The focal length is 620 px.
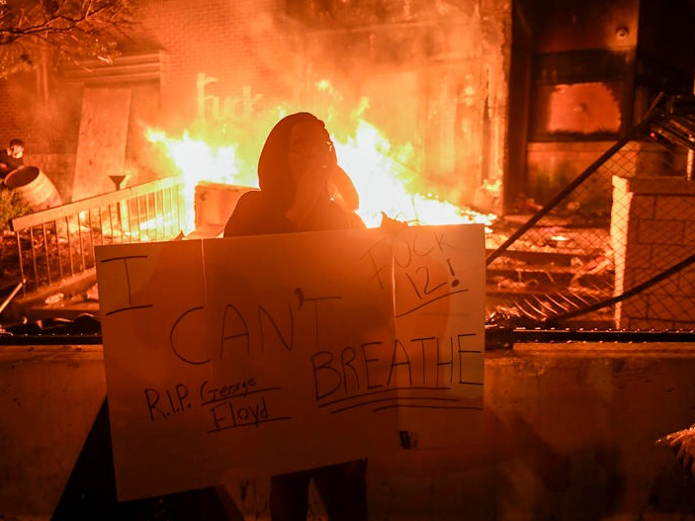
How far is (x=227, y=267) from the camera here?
7.97 feet

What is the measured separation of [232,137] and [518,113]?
22.6 feet

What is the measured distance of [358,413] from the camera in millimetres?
2624

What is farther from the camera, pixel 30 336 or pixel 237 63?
pixel 237 63

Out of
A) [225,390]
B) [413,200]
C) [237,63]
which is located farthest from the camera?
[237,63]

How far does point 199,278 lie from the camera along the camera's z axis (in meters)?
2.40

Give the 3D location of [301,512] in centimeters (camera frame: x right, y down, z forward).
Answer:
(-21, 114, 278)

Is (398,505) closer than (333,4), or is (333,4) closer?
(398,505)

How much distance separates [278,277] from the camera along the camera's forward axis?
2.48 meters

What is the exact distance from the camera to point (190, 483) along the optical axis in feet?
8.10

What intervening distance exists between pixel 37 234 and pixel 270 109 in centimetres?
625

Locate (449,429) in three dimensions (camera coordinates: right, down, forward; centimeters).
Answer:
(44, 73, 270)

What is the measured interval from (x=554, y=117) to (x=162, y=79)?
9.70m

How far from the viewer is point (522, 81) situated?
12.8 m

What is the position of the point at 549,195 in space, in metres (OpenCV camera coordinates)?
(4.08, -1.33, 12.88)

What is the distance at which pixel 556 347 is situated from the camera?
3.39 meters

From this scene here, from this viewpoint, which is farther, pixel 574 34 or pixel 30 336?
pixel 574 34

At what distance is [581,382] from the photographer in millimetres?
3321

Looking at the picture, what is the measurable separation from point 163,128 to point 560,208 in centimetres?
991

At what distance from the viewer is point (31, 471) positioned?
10.7ft

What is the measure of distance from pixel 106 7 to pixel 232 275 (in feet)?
32.4

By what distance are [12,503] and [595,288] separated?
7349 millimetres

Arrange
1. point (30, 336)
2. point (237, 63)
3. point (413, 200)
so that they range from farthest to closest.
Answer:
point (237, 63) → point (413, 200) → point (30, 336)
